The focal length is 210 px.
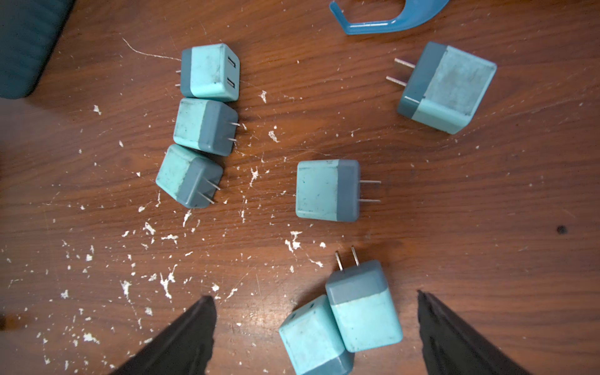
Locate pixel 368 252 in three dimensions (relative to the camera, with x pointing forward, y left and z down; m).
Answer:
(0.169, -0.050, 0.048)

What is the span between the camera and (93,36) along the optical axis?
269mm

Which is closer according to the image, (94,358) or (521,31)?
(521,31)

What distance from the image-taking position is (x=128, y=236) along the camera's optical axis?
0.237 m

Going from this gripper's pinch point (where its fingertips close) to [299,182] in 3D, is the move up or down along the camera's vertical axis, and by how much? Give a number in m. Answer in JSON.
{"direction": "up", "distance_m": 0.055}

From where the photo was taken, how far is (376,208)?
169 millimetres

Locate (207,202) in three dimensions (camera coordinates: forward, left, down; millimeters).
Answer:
(203, 97, 12)

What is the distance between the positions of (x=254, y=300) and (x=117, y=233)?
0.185 meters

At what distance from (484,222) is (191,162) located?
235mm

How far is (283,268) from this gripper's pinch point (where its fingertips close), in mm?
96

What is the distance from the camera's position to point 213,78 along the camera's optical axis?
184 millimetres

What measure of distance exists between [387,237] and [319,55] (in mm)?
157

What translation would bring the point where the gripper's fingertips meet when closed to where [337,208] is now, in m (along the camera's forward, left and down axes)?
(0.056, -0.021, -0.038)

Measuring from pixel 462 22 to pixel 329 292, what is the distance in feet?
0.699

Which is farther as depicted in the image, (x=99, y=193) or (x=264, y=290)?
(x=99, y=193)

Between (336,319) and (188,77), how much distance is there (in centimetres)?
22.6

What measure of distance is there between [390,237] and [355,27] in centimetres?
16.2

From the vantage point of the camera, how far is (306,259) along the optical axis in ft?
0.599

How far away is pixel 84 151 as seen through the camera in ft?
0.868

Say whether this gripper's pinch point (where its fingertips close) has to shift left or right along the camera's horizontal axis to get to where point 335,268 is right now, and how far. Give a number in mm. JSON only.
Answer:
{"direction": "right", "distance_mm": 23}

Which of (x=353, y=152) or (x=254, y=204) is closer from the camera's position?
(x=353, y=152)

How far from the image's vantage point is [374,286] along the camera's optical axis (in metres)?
0.143

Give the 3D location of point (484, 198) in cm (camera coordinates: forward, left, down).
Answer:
(15.0, -12.6, 0.6)

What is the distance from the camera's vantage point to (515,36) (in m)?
0.149

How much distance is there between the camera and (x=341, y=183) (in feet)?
0.495
